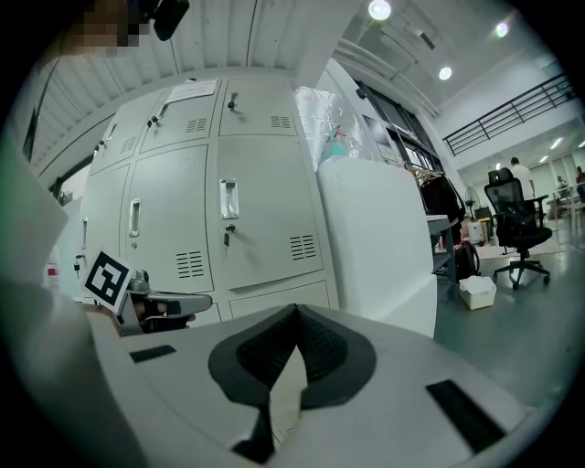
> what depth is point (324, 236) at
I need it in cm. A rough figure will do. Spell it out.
Forty centimetres.
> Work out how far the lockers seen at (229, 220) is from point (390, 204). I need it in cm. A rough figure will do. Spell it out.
Fifty-two centimetres.
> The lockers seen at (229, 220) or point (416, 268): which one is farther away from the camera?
Point (416, 268).
